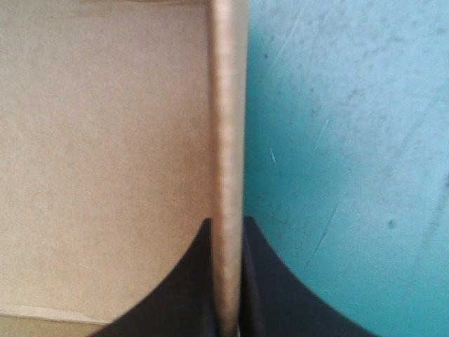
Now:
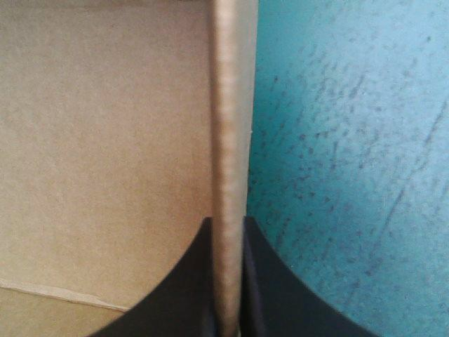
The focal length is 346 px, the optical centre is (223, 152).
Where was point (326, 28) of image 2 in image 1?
out of view
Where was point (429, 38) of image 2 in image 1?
out of view
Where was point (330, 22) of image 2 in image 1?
out of view
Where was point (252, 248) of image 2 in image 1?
on the gripper
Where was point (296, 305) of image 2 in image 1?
on the gripper
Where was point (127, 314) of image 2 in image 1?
on the gripper
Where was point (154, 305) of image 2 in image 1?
on the gripper
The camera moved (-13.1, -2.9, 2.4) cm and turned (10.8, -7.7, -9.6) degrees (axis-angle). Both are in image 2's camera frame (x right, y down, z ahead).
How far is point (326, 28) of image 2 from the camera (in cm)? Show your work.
In image 1: out of view, so can't triangulate
Depth by eye ≈ 22.0 cm
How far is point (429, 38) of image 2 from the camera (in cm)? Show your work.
In image 1: out of view, so can't triangulate
Depth by eye ≈ 20.1 cm
